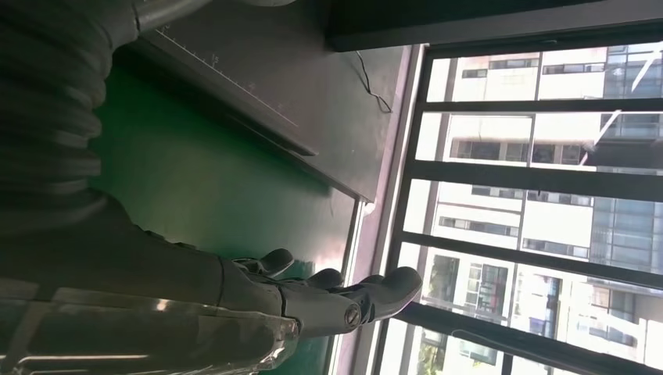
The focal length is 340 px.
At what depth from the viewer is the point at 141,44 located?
0.22 m

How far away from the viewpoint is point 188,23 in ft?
0.80
